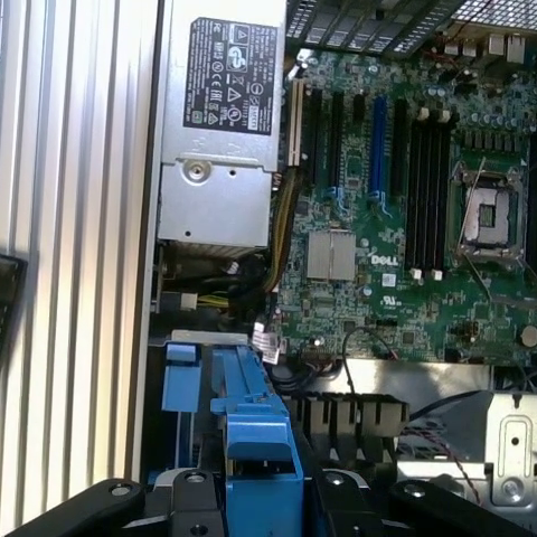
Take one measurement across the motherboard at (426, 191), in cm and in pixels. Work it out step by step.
True size ≈ 28.9 cm
Endpoints: (421, 361), (431, 54)
Size in pixels = √((431 - 421)² + (361 - 54)²) = 307 px
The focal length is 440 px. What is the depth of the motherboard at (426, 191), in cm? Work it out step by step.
Depth = focal length · true size / size in pixels = 440 · 28.9 / 307 = 41.4 cm
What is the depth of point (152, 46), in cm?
41.3
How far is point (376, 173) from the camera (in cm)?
40.0
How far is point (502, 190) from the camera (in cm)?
41.8
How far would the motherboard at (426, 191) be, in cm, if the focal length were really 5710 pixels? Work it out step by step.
Depth = focal length · true size / size in pixels = 5710 · 28.9 / 307 = 537.5 cm
